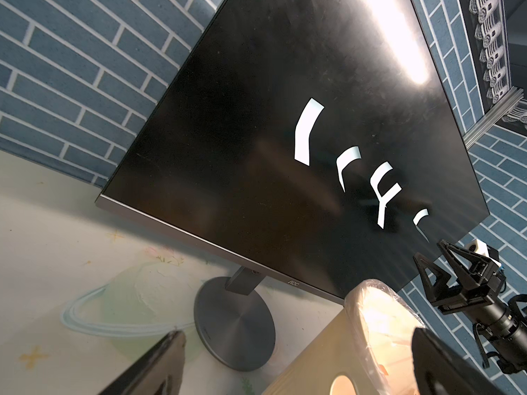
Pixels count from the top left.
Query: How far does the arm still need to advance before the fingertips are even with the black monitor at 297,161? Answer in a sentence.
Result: Ignoring sideways offset, the black monitor at 297,161 is ahead of the fingertips along the tool axis by 221 millimeters.
